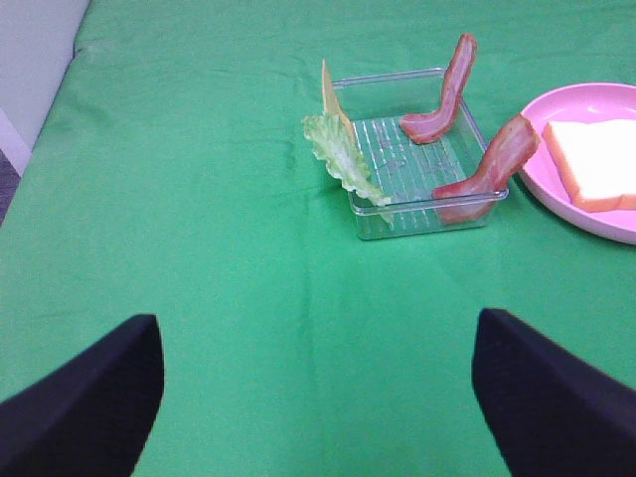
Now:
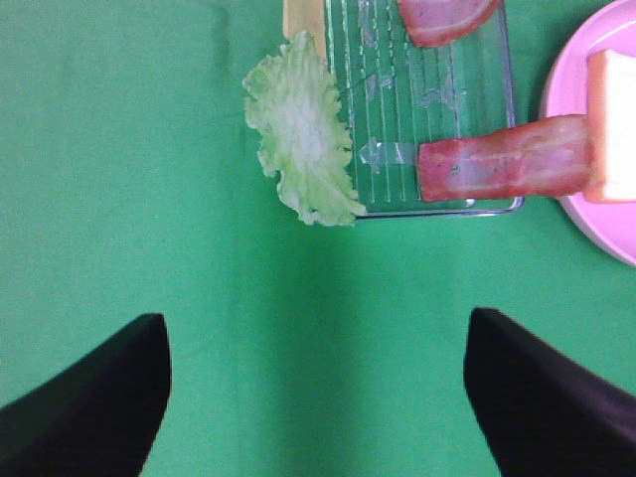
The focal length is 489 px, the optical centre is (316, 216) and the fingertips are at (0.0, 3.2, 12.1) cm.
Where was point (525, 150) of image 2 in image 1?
[496, 155]
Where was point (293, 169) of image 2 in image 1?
[337, 165]
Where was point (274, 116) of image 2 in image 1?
[322, 141]
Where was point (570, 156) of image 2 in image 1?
[521, 138]
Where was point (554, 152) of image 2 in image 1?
[511, 143]
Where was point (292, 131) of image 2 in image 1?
[334, 154]
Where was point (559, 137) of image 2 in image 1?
[511, 132]
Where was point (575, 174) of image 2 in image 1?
[527, 145]
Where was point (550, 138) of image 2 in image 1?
[506, 137]
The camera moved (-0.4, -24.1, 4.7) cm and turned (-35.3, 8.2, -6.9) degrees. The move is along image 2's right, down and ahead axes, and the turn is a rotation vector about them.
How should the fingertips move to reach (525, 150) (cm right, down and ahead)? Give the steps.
In image 1: (496, 155)
Lens distortion: small
With the camera's turn undone = (496, 155) rotated by (35.3, -8.2, 6.9) degrees = (490, -187)
Parallax in y = -187 - 150 = -337 px
Pixels from centre = -187 - 216 = -403 px
Depth = (focal length * move down - pixels from centre * move ahead) / parallax = (489 * (-24.1) - (-403) * 4.7) / (-337) = (-11784.9 - (-1894.1)) / (-337) = -9890.8 / (-337) = 29.3 cm
Right of the camera = (x - centre x) * depth / focal length = (525 - 316) * 29.3 / 489 = 12.5 cm
Down from the camera = (y - centre y) * depth / focal length = (150 - 216) * 29.3 / 489 = -4.0 cm
Offset = (right, down, depth) - fingertips = (12.5, -4.0, 29.3) - (0.0, 3.2, 12.1) = (12.5, -7.2, 17.2) cm
If I closed now, would that point be between the fingertips? no
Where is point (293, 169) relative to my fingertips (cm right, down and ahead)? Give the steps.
In image 1: (337, 165)
Lens distortion: small
With the camera's turn undone = (337, 165) rotated by (35.3, -8.2, 6.9) degrees = (291, -214)
Parallax in y = -214 - 169 = -383 px
Pixels from centre = -214 - 216 = -430 px
Depth = (focal length * move down - pixels from centre * move ahead) / parallax = (489 * (-24.1) - (-430) * 4.7) / (-383) = (-11784.9 - (-2021)) / (-383) = -9763.9 / (-383) = 25.5 cm
Right of the camera = (x - centre x) * depth / focal length = (293 - 316) * 25.5 / 489 = -1.2 cm
Down from the camera = (y - centre y) * depth / focal length = (169 - 216) * 25.5 / 489 = -2.5 cm
Offset = (right, down, depth) - fingertips = (-1.2, -2.5, 25.5) - (0.0, 3.2, 12.1) = (-1.2, -5.7, 13.4) cm
If I closed now, would that point be between the fingertips? no
